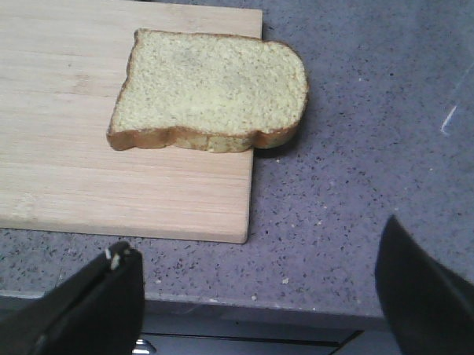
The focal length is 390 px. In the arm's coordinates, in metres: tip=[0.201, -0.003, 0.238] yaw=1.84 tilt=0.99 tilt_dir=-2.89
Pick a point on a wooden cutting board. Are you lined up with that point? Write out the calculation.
Wooden cutting board: pixel (64, 122)
Going straight down, the gripper lands at: (254, 353)
Error right in the image ≈ -0.140 m
Error up in the image ≈ 0.154 m
Image right, in the arm's axes = (cos(yaw), sin(yaw)) = (cos(1.84), sin(1.84)) = (-0.266, 0.964)
Image up, in the arm's axes = (-sin(yaw), cos(yaw)) = (-0.964, -0.266)
Move = error right × image right + error up × image up = -0.140 × (-0.266, 0.964) + 0.154 × (-0.964, -0.266) = (-0.111, -0.176) m
New position = tip + move = (0.201, -0.003) + (-0.111, -0.176) = (0.090, -0.179) m
Length of the move = √((-0.111)² + (-0.176)²) = 0.208 m
Lined up (within 0.02 m)? 0.208 ≥ 0.02, so no
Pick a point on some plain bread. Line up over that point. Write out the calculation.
Plain bread: pixel (210, 91)
Going straight down, the gripper lands at: (254, 353)
Error right in the image ≈ -0.031 m
Error up in the image ≈ 0.173 m
Image right, in the arm's axes = (cos(yaw), sin(yaw)) = (cos(1.84), sin(1.84)) = (-0.266, 0.964)
Image up, in the arm's axes = (-sin(yaw), cos(yaw)) = (-0.964, -0.266)
Move = error right × image right + error up × image up = -0.031 × (-0.266, 0.964) + 0.173 × (-0.964, -0.266) = (-0.159, -0.076) m
New position = tip + move = (0.201, -0.003) + (-0.159, -0.076) = (0.042, -0.079) m
Length of the move = √((-0.159)² + (-0.076)²) = 0.176 m
Already lined up (within 0.02 m)? 0.176 ≥ 0.02, so no
